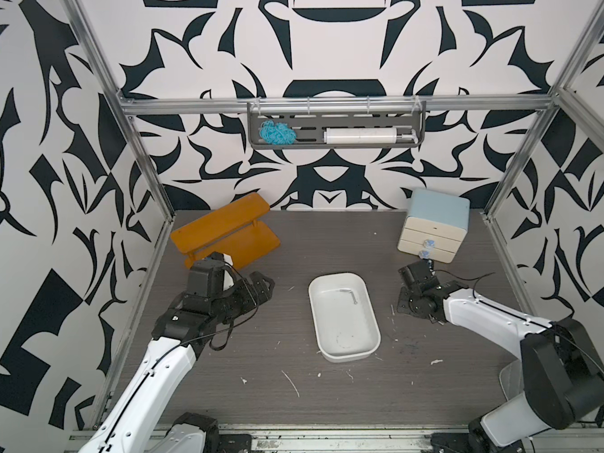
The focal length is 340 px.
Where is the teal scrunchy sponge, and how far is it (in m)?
(273, 133), 0.923 m
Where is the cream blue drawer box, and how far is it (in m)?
(436, 221), 0.989 m
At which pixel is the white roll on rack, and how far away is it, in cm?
(332, 135), 92.3 cm
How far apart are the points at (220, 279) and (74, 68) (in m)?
0.639
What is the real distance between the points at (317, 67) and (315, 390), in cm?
82.1
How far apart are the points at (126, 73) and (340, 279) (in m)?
0.792
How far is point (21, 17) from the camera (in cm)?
65.1
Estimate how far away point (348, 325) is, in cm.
94.5
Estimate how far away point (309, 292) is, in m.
0.937
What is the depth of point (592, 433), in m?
0.789
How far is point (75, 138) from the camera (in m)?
0.789
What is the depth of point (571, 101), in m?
0.859
